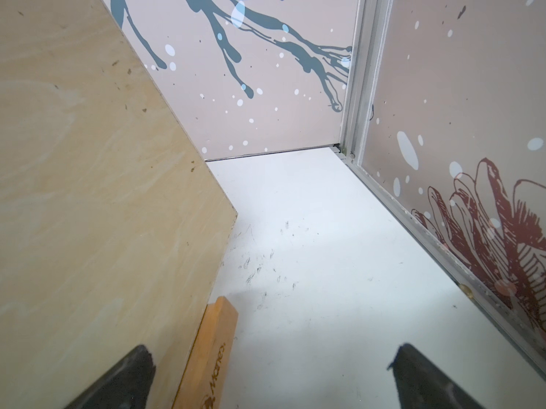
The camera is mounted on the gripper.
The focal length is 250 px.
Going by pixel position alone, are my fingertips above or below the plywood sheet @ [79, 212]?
below
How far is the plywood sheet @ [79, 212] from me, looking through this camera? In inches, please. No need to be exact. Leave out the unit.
4
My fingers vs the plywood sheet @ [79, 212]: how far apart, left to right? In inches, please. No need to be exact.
3 left
